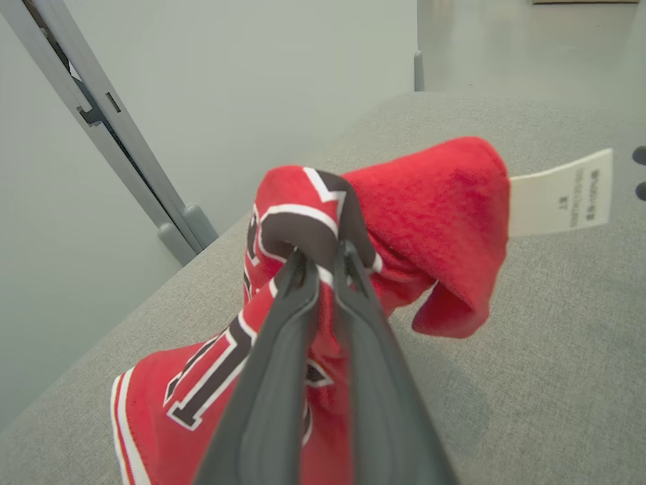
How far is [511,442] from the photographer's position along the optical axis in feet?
0.689

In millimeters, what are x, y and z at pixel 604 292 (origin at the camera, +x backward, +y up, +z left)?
(-272, -42, -235)

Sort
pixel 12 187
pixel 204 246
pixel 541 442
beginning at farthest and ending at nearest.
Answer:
pixel 204 246 > pixel 12 187 > pixel 541 442

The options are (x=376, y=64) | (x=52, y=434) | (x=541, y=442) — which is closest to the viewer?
(x=541, y=442)

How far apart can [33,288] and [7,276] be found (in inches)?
1.76

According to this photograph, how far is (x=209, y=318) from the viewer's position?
0.319m

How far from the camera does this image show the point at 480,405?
0.743 ft

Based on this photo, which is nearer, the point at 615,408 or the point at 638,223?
the point at 615,408

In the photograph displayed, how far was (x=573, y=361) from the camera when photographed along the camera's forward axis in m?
0.238

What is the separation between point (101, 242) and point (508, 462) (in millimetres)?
682

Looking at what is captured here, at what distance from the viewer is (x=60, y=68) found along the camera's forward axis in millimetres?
476

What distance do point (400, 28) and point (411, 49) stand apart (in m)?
0.113

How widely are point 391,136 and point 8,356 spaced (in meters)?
0.746

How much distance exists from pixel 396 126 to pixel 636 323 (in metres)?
0.402

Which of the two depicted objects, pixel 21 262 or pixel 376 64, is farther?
pixel 376 64

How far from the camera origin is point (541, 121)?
1.530ft

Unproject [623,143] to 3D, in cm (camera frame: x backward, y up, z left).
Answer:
(-40.5, 12.6, -38.1)

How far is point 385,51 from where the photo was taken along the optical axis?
3.664 feet

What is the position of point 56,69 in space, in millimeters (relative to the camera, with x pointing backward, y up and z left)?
(-472, 266, 410)

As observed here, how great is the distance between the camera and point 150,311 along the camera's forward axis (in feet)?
1.182

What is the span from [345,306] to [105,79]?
0.650 m

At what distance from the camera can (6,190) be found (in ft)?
1.542

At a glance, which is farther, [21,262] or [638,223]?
[21,262]
